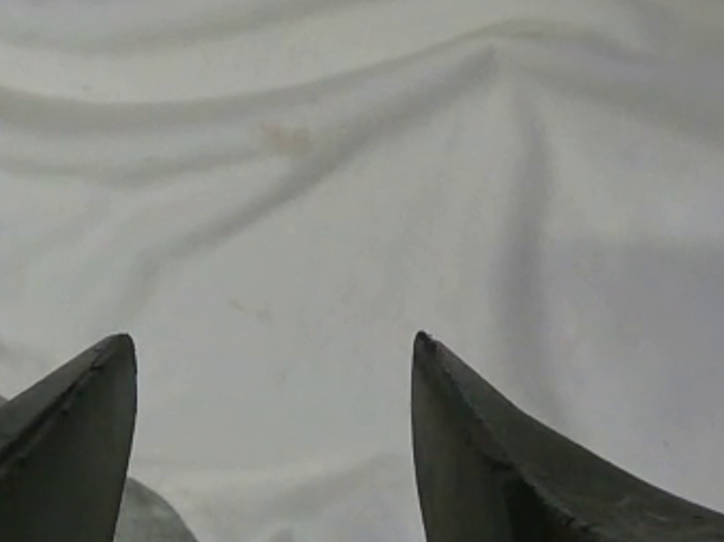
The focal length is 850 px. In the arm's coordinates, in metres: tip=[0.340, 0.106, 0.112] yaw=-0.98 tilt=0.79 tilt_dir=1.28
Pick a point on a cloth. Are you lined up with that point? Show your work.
Cloth: pixel (270, 61)
Going straight down, the gripper lands at: (479, 231)
Offset right in the picture ≈ -0.068 m
Offset up in the picture ≈ 0.043 m
Picture right, in the arm's axes = (cos(yaw), sin(yaw)) = (cos(-0.98), sin(-0.98)) = (0.557, -0.830)
Picture up, in the arm's axes = (-sin(yaw), cos(yaw)) = (0.830, 0.557)
Move = offset right × picture right + offset up × picture up = -0.068 × (0.557, -0.830) + 0.043 × (0.830, 0.557) = (-0.002, 0.080) m
Goal = tip + move = (0.340, 0.106) + (-0.002, 0.080) = (0.338, 0.186) m
Length of the move = √((-0.002)² + 0.080²) = 0.080 m
Lined up (within 0.02 m)? 0.080 ≥ 0.02, so no
